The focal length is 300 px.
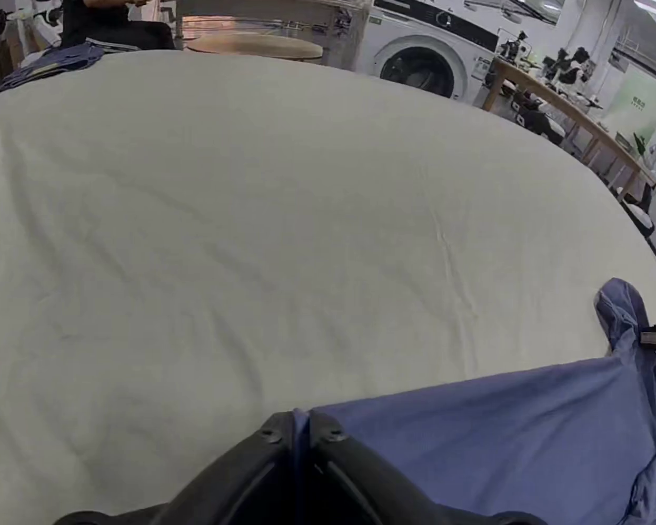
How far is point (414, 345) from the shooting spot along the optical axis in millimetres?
218

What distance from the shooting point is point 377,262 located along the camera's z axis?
260 millimetres

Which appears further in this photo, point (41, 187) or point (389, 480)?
point (41, 187)

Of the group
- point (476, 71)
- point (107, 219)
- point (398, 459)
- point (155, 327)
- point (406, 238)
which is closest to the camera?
point (398, 459)

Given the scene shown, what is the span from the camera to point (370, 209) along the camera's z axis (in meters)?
0.305

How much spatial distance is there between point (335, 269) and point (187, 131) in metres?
0.259

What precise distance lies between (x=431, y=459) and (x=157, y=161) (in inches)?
13.96

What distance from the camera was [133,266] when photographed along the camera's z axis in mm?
194

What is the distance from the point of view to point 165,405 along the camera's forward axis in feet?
0.476

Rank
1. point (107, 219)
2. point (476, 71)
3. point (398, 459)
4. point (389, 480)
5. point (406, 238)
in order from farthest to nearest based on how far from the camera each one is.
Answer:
1. point (476, 71)
2. point (406, 238)
3. point (107, 219)
4. point (398, 459)
5. point (389, 480)

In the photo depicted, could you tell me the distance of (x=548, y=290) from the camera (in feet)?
1.016

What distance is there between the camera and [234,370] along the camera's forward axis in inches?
6.76

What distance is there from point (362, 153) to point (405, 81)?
43.85 inches

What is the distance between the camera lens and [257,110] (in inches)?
15.80

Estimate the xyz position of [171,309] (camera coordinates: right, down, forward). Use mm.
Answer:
(-106, 31, 183)

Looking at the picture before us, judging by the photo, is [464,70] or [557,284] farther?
[464,70]

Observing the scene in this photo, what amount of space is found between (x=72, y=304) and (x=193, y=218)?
0.122 metres

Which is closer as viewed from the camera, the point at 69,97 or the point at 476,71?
the point at 69,97

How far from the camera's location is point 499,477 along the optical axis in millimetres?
141

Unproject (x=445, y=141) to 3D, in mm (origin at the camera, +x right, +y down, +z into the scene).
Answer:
(217, -220, 498)

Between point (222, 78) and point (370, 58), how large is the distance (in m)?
0.902

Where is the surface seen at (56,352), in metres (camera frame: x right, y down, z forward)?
(-0.178, 0.057, 0.137)

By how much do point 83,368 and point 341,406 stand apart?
0.543 ft
